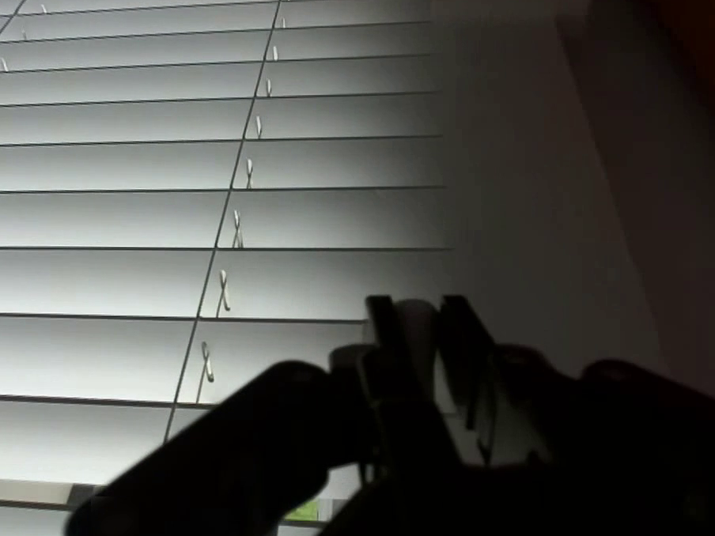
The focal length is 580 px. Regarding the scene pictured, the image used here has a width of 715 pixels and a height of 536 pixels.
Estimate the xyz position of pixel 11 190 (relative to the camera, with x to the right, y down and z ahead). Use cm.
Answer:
(-21.5, -4.9, 34.5)

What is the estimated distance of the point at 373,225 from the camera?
0.33 metres

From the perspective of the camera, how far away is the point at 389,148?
1.193 ft

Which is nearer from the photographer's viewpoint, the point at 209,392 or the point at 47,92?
the point at 209,392

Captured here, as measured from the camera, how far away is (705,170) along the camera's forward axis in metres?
0.46

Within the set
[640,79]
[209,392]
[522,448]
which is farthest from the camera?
[640,79]

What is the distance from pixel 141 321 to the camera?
0.902ft

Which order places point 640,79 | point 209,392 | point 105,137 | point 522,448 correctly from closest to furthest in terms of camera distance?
point 522,448, point 209,392, point 105,137, point 640,79

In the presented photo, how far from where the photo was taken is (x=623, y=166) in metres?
0.46

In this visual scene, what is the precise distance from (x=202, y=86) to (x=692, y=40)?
427 mm

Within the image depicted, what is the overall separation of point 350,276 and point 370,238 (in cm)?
3.1

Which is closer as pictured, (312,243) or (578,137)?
(312,243)

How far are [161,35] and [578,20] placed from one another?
38.7cm

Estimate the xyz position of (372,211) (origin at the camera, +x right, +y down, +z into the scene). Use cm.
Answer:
(0.8, -3.2, 33.4)

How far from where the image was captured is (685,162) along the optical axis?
1.524 ft

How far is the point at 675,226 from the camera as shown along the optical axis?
423mm

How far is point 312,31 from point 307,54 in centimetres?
3.1

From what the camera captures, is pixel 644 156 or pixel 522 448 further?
pixel 644 156

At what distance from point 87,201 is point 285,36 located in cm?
19.7

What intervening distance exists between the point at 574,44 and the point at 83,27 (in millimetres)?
432

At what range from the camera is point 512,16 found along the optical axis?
52.9cm

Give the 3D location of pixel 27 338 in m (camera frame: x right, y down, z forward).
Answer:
(-0.163, 0.035, 0.273)

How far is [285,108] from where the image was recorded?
0.38 metres
